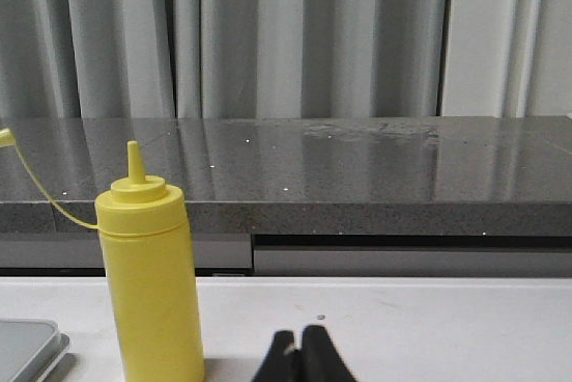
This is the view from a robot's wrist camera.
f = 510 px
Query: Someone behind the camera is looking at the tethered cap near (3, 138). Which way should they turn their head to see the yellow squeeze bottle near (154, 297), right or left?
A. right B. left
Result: A. right
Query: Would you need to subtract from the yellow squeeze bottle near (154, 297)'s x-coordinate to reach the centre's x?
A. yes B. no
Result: B. no
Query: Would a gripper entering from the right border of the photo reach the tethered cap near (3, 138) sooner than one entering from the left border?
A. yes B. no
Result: B. no
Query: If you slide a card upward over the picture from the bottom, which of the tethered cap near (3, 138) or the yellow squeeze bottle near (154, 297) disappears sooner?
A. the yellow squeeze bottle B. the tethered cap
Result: A. the yellow squeeze bottle
